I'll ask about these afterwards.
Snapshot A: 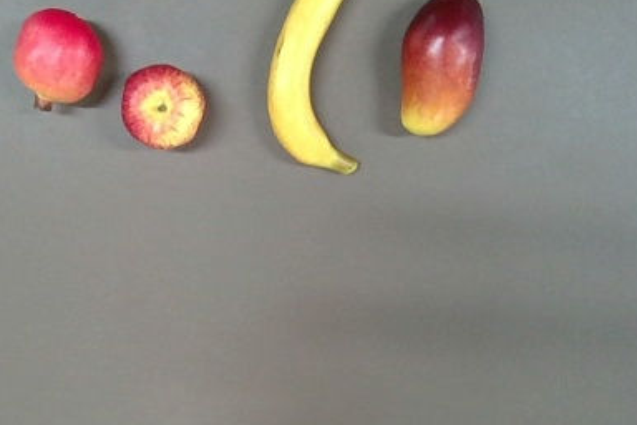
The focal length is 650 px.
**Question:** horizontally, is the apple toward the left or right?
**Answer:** left

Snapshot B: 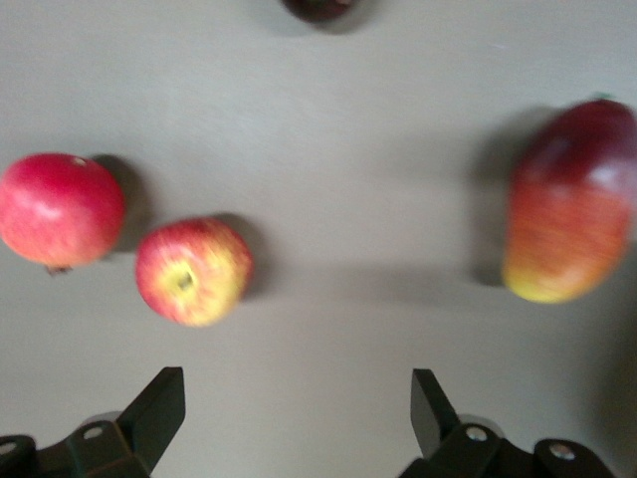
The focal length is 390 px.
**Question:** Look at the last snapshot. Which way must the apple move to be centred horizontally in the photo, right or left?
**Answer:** right

